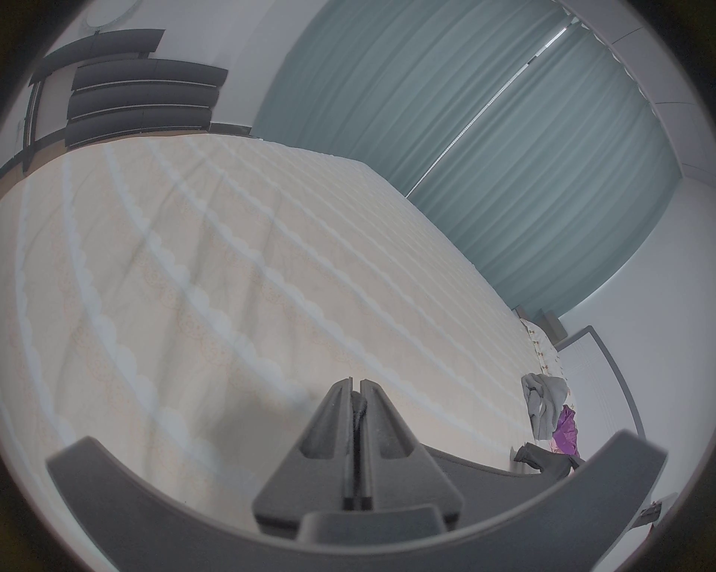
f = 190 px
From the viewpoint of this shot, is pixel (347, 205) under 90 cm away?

Yes

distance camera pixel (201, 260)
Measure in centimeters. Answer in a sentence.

The depth is 15.4 cm.

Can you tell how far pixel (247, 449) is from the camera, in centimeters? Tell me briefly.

Looks like 9.5 cm.

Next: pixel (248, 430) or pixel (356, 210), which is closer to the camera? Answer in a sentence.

That's pixel (248, 430).

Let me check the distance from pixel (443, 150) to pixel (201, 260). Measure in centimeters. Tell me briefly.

approx 145.8 cm

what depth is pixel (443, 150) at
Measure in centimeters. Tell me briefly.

Somewhere near 106.3 cm.

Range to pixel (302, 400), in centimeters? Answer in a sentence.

It's about 14.0 cm away.

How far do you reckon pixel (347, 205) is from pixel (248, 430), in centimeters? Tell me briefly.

~44.1 cm

